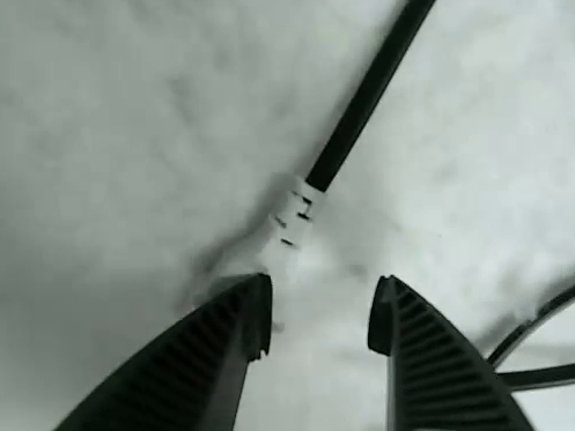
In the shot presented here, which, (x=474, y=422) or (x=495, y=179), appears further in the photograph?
(x=495, y=179)

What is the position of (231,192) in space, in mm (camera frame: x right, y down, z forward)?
(-13, -5, 122)

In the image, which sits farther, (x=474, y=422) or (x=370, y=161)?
(x=370, y=161)

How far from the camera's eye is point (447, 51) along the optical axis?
0.348ft

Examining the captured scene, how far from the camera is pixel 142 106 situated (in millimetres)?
115

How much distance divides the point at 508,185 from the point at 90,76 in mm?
94

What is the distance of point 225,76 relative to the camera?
0.11 meters

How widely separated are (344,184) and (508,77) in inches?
1.58

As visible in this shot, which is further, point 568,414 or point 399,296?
point 568,414

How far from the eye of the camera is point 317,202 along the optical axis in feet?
0.40

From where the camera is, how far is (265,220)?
12.6 cm

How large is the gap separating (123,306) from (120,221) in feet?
0.08

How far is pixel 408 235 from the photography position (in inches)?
4.90

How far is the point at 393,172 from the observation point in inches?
4.64

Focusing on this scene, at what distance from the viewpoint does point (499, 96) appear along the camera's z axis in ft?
0.36

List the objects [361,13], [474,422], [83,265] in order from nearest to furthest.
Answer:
[474,422]
[361,13]
[83,265]

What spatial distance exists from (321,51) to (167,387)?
7.2cm

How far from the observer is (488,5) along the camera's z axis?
0.335ft

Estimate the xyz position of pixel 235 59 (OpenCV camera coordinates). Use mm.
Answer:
(-11, -32, 109)

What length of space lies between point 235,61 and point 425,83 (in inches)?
1.55

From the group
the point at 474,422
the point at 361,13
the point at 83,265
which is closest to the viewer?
the point at 474,422

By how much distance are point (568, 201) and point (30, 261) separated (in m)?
0.13

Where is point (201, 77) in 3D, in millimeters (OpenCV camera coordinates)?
(-18, -29, 111)
